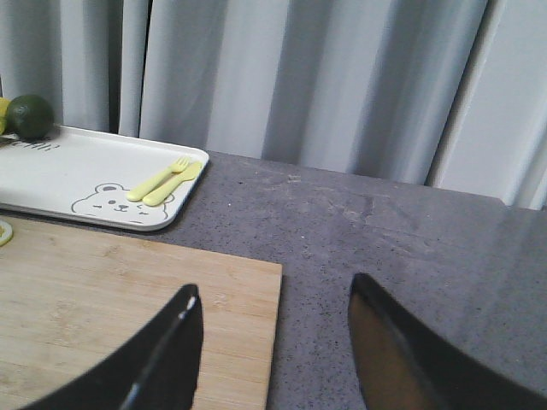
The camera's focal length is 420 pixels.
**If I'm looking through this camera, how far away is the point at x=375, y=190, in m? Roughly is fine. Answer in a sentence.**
In camera coordinates, the point at x=375, y=190 has a depth of 0.70 metres.

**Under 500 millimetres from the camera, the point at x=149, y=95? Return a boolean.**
false

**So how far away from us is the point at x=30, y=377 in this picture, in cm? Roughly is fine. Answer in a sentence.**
From the viewpoint of this photo, the point at x=30, y=377 is 29 centimetres away.

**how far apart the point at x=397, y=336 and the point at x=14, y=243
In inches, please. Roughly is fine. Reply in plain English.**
Straight-line distance, the point at x=397, y=336 to the point at x=14, y=243: 17 inches.

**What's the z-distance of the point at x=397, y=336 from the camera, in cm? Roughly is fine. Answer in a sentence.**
Looking through the camera, the point at x=397, y=336 is about 8 centimetres away.

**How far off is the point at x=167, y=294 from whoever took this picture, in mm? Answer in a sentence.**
The camera sees the point at x=167, y=294 at a depth of 381 millimetres.

